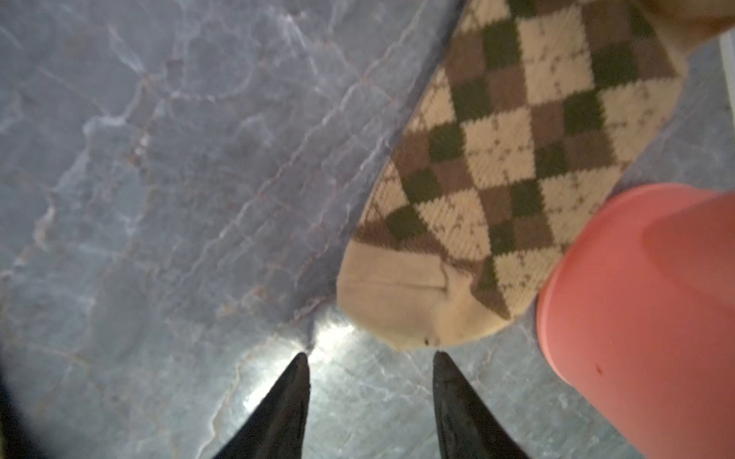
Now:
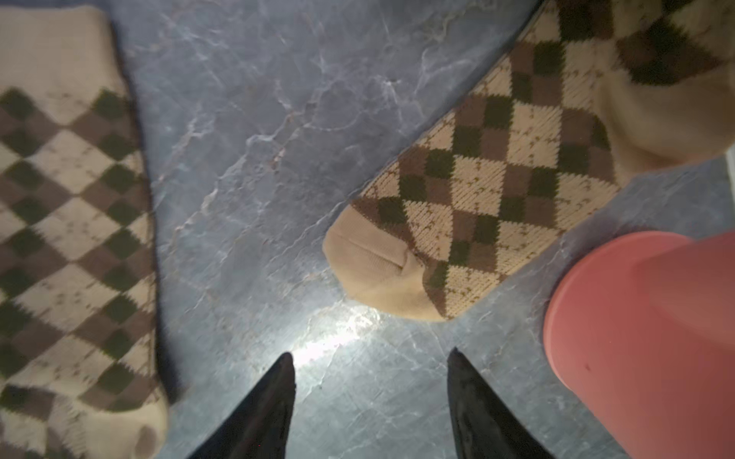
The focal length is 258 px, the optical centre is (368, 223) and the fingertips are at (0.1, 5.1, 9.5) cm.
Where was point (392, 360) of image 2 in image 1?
[357, 394]
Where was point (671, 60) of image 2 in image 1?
out of view
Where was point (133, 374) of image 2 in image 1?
out of view
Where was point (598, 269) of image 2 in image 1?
[597, 242]
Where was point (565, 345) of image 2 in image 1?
[561, 336]
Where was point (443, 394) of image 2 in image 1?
[427, 420]
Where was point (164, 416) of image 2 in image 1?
out of view
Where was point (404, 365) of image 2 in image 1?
[373, 397]
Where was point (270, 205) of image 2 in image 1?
[145, 220]
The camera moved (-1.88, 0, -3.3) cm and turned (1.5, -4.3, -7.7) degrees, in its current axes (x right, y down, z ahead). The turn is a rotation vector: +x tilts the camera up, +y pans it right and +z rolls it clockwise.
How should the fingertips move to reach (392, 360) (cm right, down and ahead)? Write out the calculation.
Same point in image 1: (357, 394)
Lens distortion: small
With the camera's turn undone = (357, 394) rotated by (-1.5, 4.3, 7.7) degrees = (353, 401)
Shift in y = 401 − 360 = 41 px
Pixels from centre = 401 − 223 = 178 px
Depth = (focal length × move down − pixels from centre × move ahead) ÷ shift = (258 × 0 − 178 × (-3.3)) ÷ 41 = (0 − (-587.4)) ÷ 41 = 587.4 ÷ 41 = 14.3 cm
Right of the camera ≈ 1.3 cm
Down from the camera ≈ 7.1 cm
From the fingertips = (right, down, depth) − fingertips = (1.3, 7.1, 14.3) − (0.1, 5.1, 9.5) = (1.2, 2.0, 4.8) cm
Is that point where the fingertips would close? no
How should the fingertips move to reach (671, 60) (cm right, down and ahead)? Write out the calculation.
Same point in image 1: out of view, so can't triangulate
Depth by eye ≈ 10.0 cm
Right of the camera ≈ 11.7 cm
Down from the camera ≈ -5.9 cm
From the fingertips = (right, down, depth) − fingertips = (11.7, -5.9, 10.0) − (0.1, 5.1, 9.5) = (11.6, -11.0, 0.5) cm
Is that point where the fingertips would close? no
